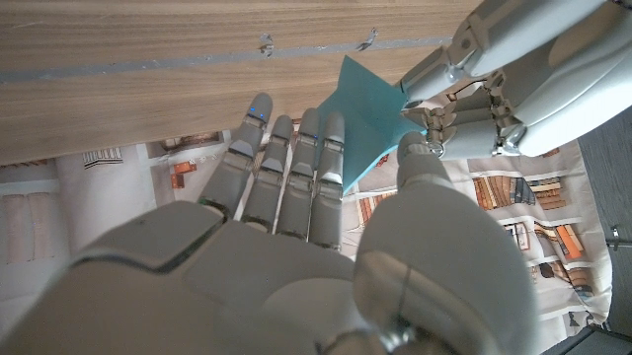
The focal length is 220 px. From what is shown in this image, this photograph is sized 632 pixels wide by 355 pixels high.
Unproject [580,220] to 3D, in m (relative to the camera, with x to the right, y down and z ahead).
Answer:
(0.898, 0.113, 0.758)

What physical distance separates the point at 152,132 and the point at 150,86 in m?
0.167

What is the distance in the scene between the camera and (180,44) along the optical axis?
0.868 ft

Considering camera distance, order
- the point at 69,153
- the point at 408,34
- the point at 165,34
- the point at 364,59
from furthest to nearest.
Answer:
the point at 69,153, the point at 364,59, the point at 408,34, the point at 165,34

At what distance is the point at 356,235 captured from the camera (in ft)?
2.016

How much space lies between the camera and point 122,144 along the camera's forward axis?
0.467 metres

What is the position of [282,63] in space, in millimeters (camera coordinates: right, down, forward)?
(-59, -179, 350)

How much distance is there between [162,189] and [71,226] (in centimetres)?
17.3

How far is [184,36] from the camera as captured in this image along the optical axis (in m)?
0.255

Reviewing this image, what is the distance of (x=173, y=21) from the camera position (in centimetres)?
23.3

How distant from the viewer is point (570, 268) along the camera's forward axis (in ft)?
2.499

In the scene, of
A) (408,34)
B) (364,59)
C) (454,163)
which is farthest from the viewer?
(454,163)

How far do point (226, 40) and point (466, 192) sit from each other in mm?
754

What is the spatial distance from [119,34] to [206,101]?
164mm

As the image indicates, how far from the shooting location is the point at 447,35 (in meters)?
0.403

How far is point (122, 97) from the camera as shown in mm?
324

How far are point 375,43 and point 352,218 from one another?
1.293 ft

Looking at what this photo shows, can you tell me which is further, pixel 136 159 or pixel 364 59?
pixel 136 159

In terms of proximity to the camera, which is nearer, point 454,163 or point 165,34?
point 165,34

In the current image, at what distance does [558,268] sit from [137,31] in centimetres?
123.3

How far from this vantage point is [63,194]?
0.458 metres

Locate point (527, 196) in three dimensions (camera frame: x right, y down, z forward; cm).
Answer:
(70.8, 3.7, 74.8)

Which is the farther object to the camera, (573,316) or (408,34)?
(573,316)
